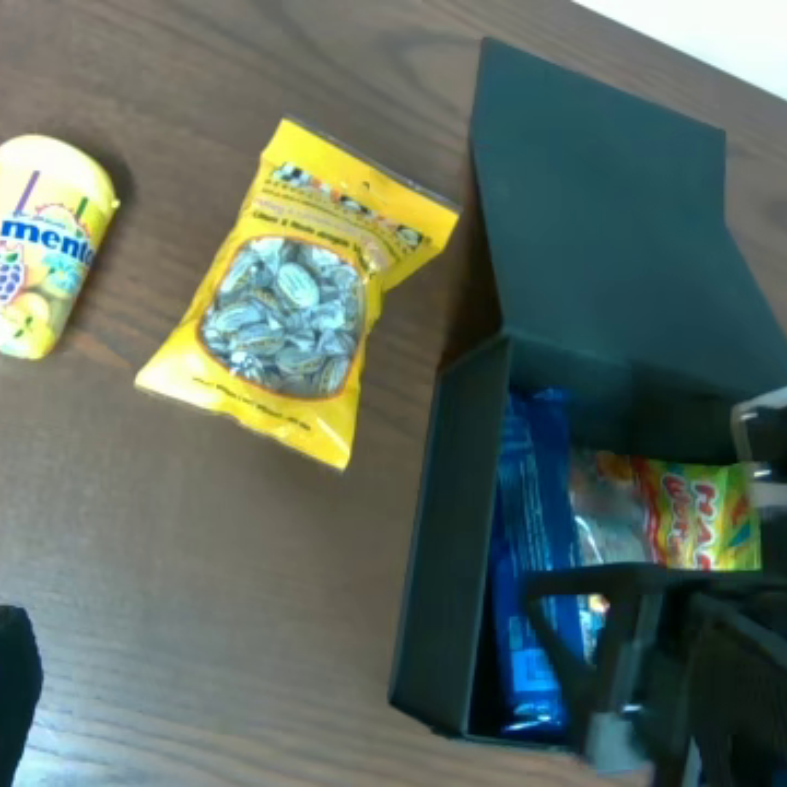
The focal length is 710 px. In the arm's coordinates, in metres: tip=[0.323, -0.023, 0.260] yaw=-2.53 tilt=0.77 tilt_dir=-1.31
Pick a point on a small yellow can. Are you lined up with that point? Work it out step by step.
Small yellow can: at (18, 254)
Going straight down, the gripper lands at: (181, 596)
Offset right in the image ≈ -0.083 m
Offset up in the image ≈ 0.141 m
Image right, in the arm's axes = (cos(yaw), sin(yaw)) = (cos(-2.53), sin(-2.53)) = (-0.819, -0.574)
Image up, in the arm's axes = (-sin(yaw), cos(yaw)) = (0.574, -0.819)
Move = offset right * image right + offset up * image up = -0.083 * (-0.819, -0.574) + 0.141 * (0.574, -0.819) = (0.149, -0.068) m
New position = tip + move = (0.323, -0.023) + (0.149, -0.068) = (0.472, -0.091) m
Distance to move = sqrt(0.149^2 + (-0.068)^2) = 0.164 m
Lined up (within 0.02 m)? 0.164 >= 0.02, so no
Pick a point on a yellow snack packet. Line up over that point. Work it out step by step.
Yellow snack packet: at (339, 230)
Going straight down, the gripper lands at: (181, 596)
Offset right in the image ≈ 0.063 m
Offset up in the image ≈ 0.182 m
Image right, in the arm's axes = (cos(yaw), sin(yaw)) = (cos(-2.53), sin(-2.53)) = (-0.819, -0.574)
Image up, in the arm's axes = (-sin(yaw), cos(yaw)) = (0.574, -0.819)
Move = offset right * image right + offset up * image up = 0.063 * (-0.819, -0.574) + 0.182 * (0.574, -0.819) = (0.053, -0.185) m
New position = tip + move = (0.323, -0.023) + (0.053, -0.185) = (0.376, -0.208) m
Distance to move = sqrt(0.053^2 + (-0.185)^2) = 0.192 m
Lined up already (within 0.02 m)? 0.192 >= 0.02, so no
